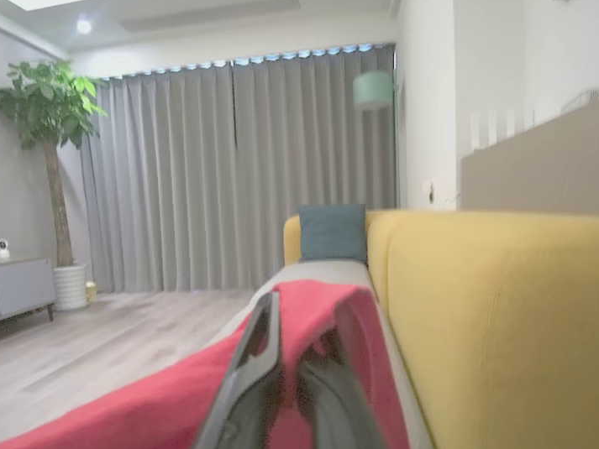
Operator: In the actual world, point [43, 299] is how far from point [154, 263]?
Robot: About 119.3 cm, straight-line.
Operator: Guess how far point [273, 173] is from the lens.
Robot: Looks like 388.8 cm.
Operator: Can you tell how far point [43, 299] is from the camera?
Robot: 292.5 cm or so.
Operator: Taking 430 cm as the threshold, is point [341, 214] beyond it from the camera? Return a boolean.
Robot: false
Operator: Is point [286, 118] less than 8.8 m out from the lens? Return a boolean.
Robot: true
